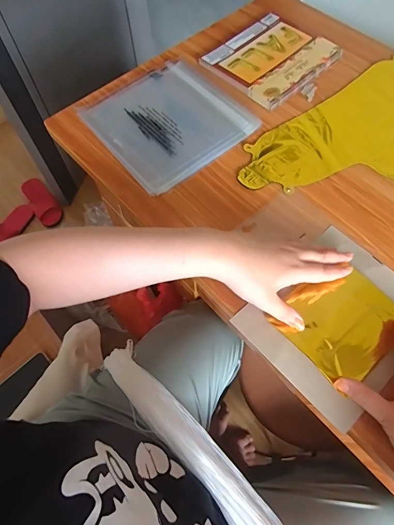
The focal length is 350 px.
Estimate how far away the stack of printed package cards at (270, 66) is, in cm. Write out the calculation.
Edge pixels: (199, 61), (341, 51)
Physical span ≈ 24.8 cm
Span in pixels = √((341 − 199)² + (61 − 51)²) = 142 px
Depth = focal length × physical span / span in pixels = 350 × 24.8 / 142 = 61.1 cm
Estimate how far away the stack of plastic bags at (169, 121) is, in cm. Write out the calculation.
Edge pixels: (78, 112), (260, 123)
Physical span ≈ 28.6 cm
Span in pixels = √((260 − 78)² + (123 − 112)²) = 182 px
Depth = focal length × physical span / span in pixels = 350 × 28.6 / 182 = 55.0 cm
